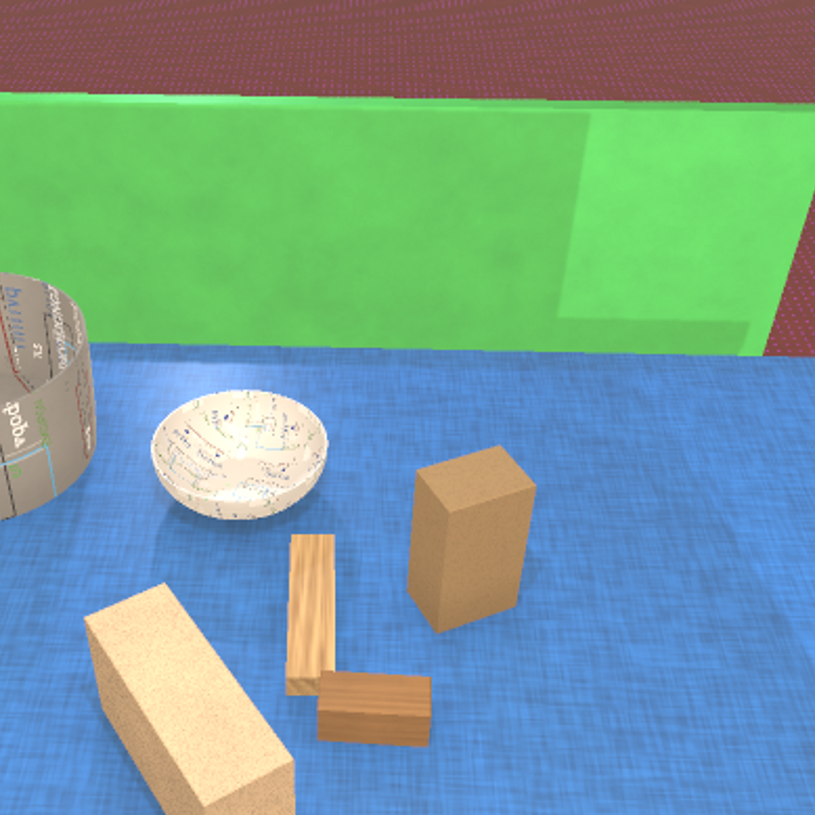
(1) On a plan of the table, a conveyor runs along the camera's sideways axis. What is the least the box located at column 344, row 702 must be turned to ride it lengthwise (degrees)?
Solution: 1
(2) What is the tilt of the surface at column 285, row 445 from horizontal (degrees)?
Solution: 41
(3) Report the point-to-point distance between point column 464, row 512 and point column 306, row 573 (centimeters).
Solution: 14.7
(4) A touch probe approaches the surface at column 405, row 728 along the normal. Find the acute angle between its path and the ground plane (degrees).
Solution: 0
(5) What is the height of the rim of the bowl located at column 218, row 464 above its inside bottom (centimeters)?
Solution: 4.5
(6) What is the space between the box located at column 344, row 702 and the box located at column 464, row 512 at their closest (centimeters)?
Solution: 6.6
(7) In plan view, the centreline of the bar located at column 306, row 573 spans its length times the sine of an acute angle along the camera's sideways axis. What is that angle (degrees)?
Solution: 5
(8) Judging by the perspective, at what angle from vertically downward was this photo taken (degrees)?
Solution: 53
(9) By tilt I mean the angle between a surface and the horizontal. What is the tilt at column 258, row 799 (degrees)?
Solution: 90
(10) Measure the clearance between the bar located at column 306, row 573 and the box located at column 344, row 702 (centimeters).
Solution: 0.5
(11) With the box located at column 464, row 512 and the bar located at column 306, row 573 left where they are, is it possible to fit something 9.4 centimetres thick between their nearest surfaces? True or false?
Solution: false
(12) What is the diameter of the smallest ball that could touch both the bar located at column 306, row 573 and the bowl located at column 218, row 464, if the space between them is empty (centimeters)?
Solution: 2.2
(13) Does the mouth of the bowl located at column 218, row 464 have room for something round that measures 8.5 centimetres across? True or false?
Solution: true
